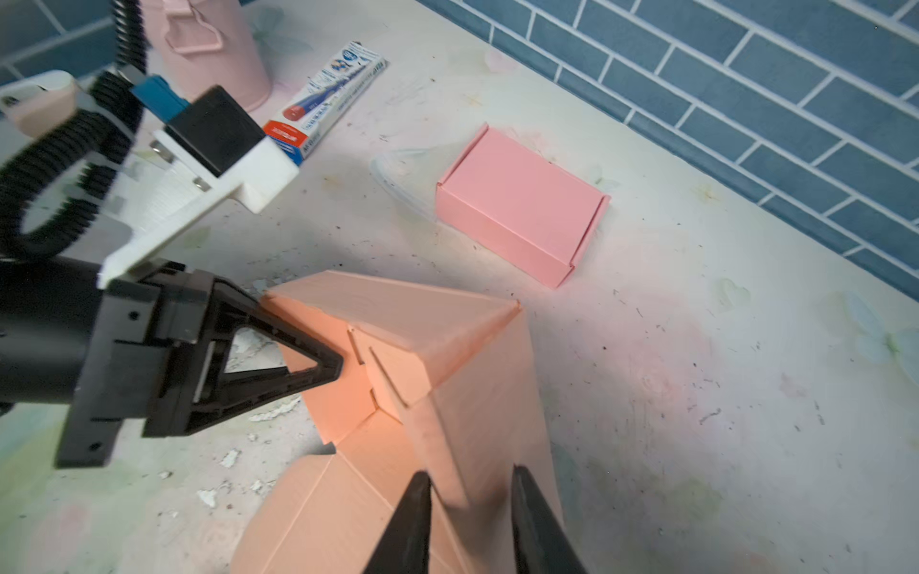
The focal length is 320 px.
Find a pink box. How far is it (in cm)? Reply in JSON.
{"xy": [509, 198], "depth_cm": 32.2}
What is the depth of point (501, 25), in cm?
50.0
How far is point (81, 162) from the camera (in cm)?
13.0
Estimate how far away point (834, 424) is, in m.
0.324
